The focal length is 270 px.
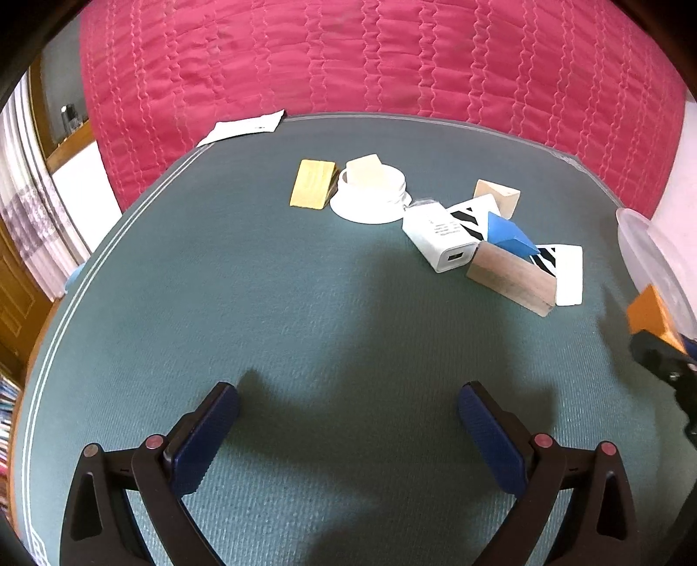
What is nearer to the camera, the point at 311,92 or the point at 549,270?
the point at 549,270

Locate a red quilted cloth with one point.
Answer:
[370,57]

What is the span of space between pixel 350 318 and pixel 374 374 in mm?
33

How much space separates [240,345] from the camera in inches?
5.15

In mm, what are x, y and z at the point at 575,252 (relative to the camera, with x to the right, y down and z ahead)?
(158, -38, 138)

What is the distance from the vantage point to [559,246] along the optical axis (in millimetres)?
140

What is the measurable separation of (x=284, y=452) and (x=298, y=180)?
19.2 centimetres

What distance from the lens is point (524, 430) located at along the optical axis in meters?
0.068

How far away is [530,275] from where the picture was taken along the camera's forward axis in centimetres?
13.9

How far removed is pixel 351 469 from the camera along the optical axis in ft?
0.313

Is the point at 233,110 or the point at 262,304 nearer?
the point at 262,304

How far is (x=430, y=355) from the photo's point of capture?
126 millimetres

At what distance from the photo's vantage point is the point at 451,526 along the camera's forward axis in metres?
0.077

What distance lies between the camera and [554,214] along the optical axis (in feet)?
0.689

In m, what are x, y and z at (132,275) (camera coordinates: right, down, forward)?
(-0.181, -0.025, 0.167)

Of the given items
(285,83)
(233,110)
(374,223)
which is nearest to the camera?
(374,223)

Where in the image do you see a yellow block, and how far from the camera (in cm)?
(312,183), 19.7 cm

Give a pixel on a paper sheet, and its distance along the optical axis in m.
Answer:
(244, 126), 0.367 m

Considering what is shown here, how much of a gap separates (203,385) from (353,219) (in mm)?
148

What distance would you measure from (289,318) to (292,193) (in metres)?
0.116
